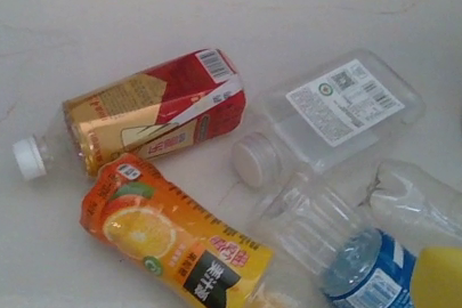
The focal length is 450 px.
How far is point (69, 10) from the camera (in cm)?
48.4
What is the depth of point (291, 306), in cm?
27.1
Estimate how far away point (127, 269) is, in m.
0.324
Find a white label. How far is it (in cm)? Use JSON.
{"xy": [345, 102], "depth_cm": 37.1}
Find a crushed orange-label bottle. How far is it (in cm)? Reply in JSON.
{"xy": [137, 212], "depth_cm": 28.9}
